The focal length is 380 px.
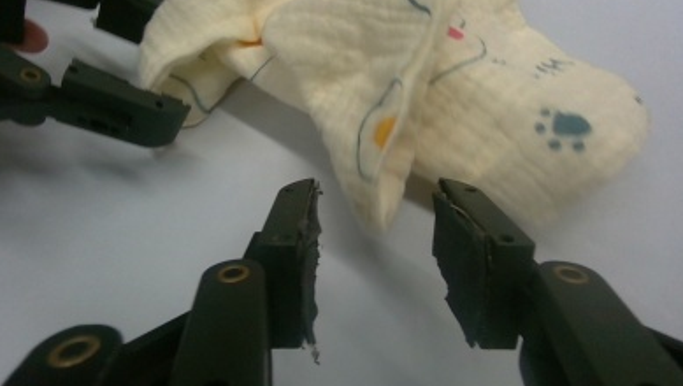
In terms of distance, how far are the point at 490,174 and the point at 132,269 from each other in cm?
12.6

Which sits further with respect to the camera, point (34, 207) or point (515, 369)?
point (34, 207)

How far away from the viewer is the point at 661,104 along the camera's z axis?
162mm

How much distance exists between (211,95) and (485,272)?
0.14m

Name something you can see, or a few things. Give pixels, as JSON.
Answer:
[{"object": "cream cloth", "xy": [462, 90]}]

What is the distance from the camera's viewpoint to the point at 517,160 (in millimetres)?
115

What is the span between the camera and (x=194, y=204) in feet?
0.49

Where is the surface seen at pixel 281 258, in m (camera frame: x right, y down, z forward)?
(-0.011, 0.012, 0.072)

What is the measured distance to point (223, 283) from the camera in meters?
0.07

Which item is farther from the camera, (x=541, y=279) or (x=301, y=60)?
(x=301, y=60)

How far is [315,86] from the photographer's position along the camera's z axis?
13.2 cm

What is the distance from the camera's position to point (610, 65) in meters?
0.17

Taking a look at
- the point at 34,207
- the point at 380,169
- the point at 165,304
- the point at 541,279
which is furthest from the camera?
the point at 34,207

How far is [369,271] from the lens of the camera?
0.13 m

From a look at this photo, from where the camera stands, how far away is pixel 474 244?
73 mm

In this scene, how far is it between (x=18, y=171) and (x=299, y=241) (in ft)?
0.51

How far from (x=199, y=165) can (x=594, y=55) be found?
0.620 feet

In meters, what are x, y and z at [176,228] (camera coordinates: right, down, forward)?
(-0.062, 0.013, 0.143)
